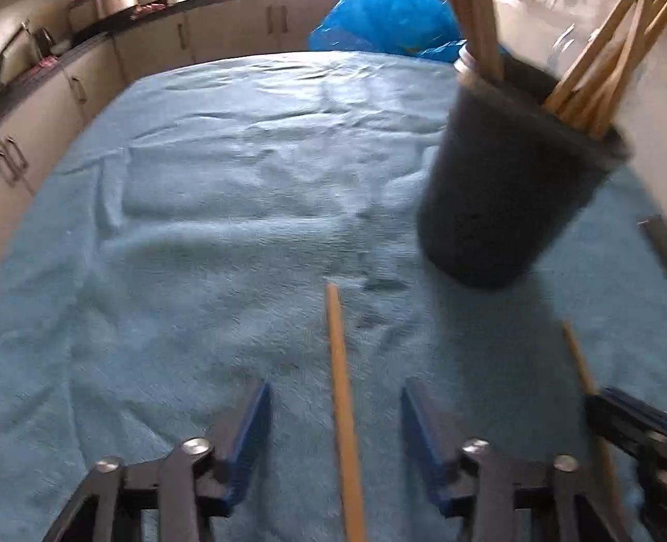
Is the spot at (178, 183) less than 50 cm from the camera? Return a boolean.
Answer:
true
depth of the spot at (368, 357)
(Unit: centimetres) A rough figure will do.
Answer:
13 cm
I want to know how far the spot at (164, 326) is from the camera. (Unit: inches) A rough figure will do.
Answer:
5 in
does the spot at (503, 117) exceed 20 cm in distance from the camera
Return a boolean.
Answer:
false
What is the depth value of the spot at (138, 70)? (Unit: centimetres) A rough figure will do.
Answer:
101 cm
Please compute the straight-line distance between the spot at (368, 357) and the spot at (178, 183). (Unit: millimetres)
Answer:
168 mm
